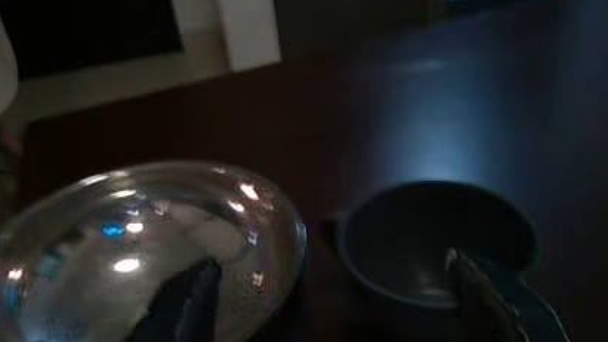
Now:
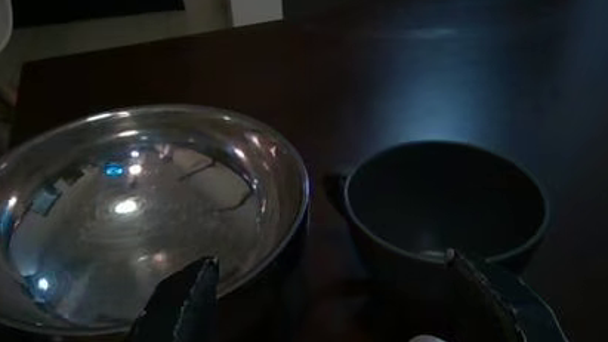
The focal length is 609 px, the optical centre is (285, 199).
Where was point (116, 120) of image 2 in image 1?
[113, 181]
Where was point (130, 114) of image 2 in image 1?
[127, 174]
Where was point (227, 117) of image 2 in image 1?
[221, 170]
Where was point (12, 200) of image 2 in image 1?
[18, 268]
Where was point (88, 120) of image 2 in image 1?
[85, 184]
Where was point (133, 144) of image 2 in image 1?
[132, 203]
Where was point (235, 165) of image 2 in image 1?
[233, 217]
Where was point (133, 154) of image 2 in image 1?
[132, 213]
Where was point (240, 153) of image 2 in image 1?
[236, 206]
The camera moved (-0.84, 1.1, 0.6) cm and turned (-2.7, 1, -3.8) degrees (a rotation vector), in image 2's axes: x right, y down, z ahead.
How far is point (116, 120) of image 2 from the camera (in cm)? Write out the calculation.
Same point in image 1: (113, 181)
Lens distortion: small
Corrected for the turn = (113, 181) rotated by (2.7, -1, 3.8) degrees = (103, 140)
Parallax in y = 140 − 120 = 20 px
Pixels from centre = 140 − 199 = -59 px
Depth = (focal length × move down − pixels from centre × move ahead) / parallax = (609 × 1.1 − (-59) × 0.6) / 20 = (669.9 − (-35.4)) / 20 = 705.3 / 20 = 35.3 cm
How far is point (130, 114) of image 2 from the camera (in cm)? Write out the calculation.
Same point in image 1: (127, 174)
Lens distortion: small
Corrected for the turn = (127, 174) rotated by (2.7, -1, 3.8) degrees = (118, 134)
Parallax in y = 134 − 114 = 20 px
Pixels from centre = 134 − 199 = -65 px
Depth = (focal length × move down − pixels from centre × move ahead) / parallax = (609 × 1.1 − (-65) × 0.6) / 20 = (669.9 − (-39)) / 20 = 708.9 / 20 = 35.4 cm
